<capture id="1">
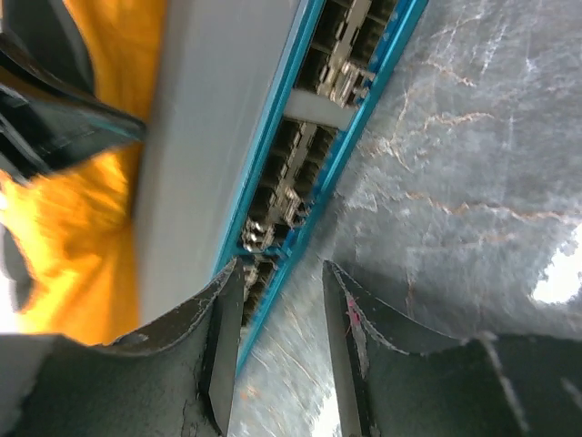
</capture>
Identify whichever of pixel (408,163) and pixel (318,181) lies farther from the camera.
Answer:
pixel (318,181)
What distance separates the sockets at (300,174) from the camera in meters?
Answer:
0.149m
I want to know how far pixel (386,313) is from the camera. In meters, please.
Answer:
0.090m
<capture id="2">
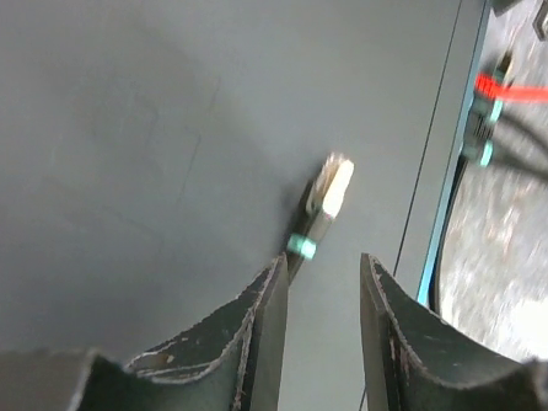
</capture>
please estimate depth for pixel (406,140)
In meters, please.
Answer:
0.232m
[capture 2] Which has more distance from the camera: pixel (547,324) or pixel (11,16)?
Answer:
pixel (547,324)
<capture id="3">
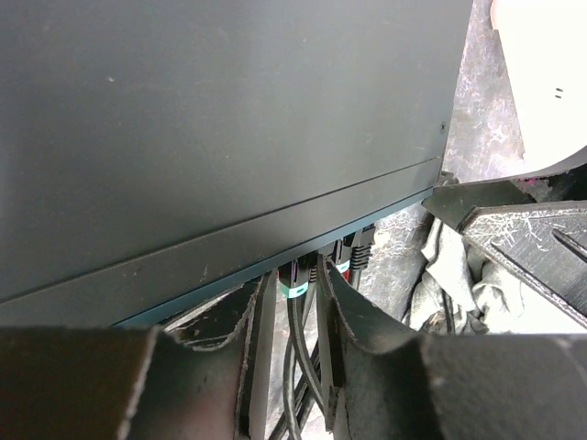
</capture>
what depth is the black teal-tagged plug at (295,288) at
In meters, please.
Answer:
0.153m
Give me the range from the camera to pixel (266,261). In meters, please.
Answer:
0.114m
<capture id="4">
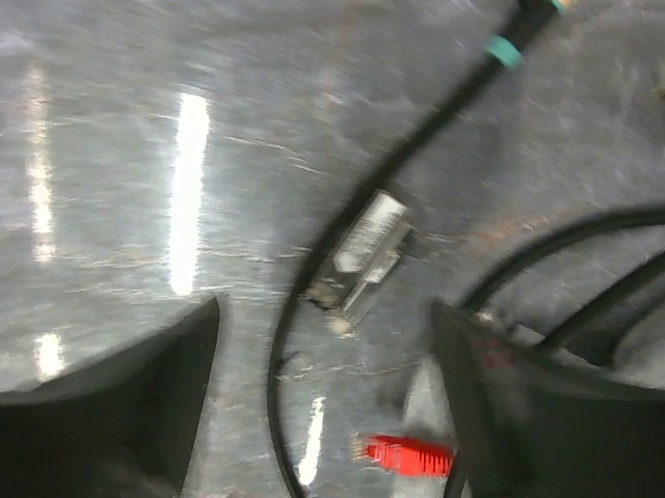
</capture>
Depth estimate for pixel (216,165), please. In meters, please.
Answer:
0.164m
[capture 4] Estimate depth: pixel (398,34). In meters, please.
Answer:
0.142m
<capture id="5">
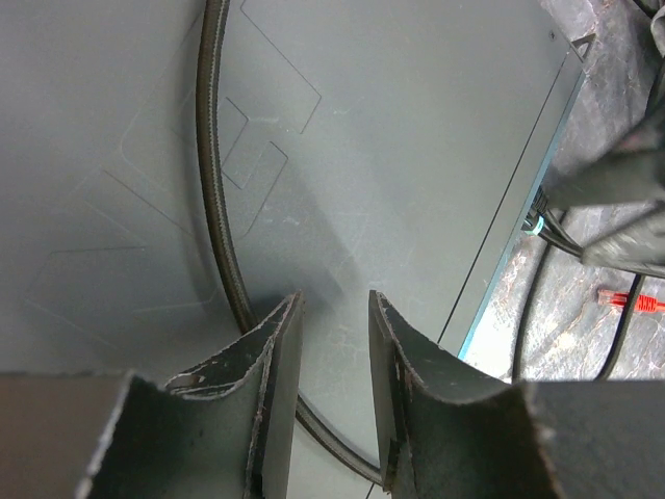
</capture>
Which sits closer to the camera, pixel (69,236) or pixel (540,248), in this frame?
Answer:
pixel (69,236)
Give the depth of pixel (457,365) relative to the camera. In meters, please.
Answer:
0.085m
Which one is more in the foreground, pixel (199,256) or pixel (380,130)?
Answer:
pixel (199,256)
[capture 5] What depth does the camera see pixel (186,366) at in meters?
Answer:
0.139m
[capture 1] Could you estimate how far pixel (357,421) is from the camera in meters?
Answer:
0.077m
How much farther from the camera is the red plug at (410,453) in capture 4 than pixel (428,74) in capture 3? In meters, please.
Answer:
0.026m
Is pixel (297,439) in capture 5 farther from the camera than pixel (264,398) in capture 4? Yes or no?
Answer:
no
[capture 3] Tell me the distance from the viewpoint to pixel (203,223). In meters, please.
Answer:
0.093m
